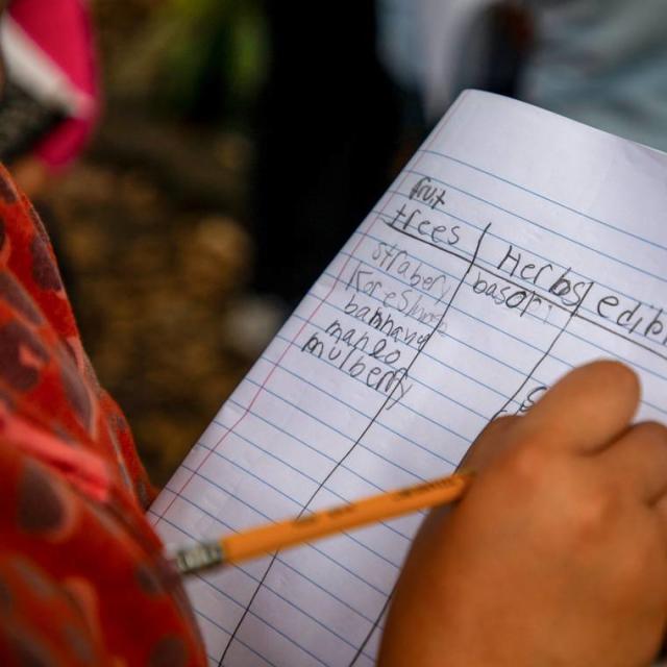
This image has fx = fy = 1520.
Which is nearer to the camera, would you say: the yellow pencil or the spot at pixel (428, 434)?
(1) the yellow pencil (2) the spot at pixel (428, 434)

1

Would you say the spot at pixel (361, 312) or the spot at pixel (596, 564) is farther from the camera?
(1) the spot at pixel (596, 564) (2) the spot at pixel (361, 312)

2

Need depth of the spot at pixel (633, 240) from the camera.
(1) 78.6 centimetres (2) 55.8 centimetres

2

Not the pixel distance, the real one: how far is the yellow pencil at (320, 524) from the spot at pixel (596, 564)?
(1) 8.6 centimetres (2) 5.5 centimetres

1

